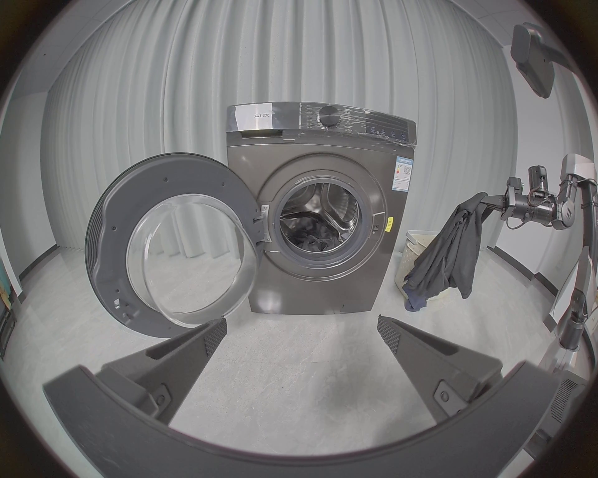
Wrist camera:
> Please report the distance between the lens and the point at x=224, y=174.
33.3 centimetres.
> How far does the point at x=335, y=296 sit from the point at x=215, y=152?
103.9 centimetres.
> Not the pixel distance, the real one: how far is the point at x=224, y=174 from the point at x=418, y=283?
90.2 centimetres.
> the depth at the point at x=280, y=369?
49.7 centimetres.
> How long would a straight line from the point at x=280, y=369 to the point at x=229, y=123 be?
83.5 centimetres.
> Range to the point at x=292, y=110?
37.3 centimetres.
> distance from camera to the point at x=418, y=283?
66.2 centimetres.
